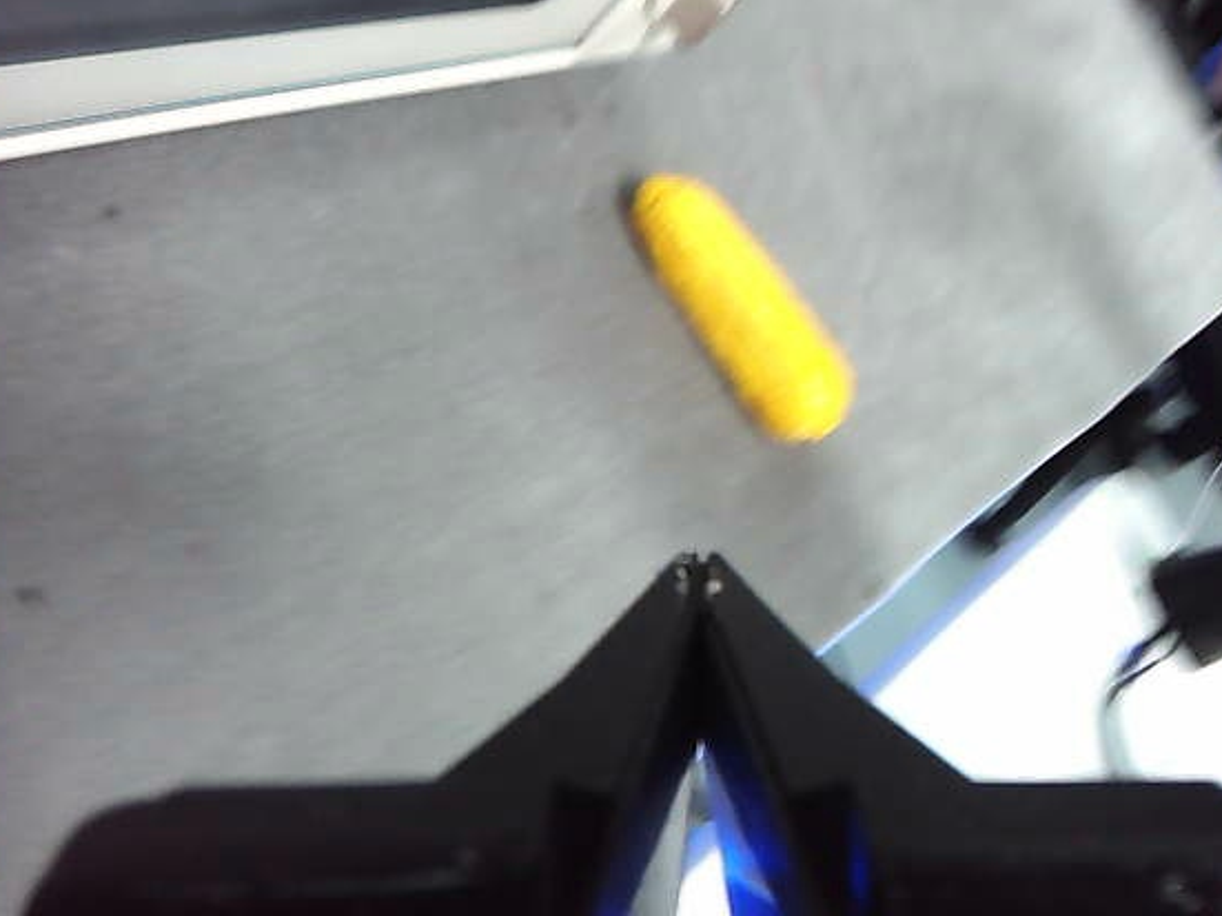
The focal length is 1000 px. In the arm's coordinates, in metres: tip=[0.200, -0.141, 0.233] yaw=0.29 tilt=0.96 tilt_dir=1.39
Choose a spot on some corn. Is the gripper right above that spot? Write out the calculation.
Corn: pixel (786, 371)
Going straight down, the gripper lands at: (278, 782)
Offset right in the image ~ 0.172 m
Offset up in the image ~ 0.169 m
Image right, in the arm's axes = (cos(yaw), sin(yaw)) = (cos(0.29), sin(0.29)) = (0.958, 0.286)
Image up, in the arm's axes = (-sin(yaw), cos(yaw)) = (-0.286, 0.958)
Move = offset right * image right + offset up * image up = 0.172 * (0.958, 0.286) + 0.169 * (-0.286, 0.958) = (0.116, 0.211) m
Target = tip + move = (0.200, -0.141) + (0.116, 0.211) = (0.316, 0.070) m
Length of the move = sqrt(0.116**2 + 0.211**2) = 0.241 m
Lined up (within 0.02 m)? 0.241 >= 0.02, so no
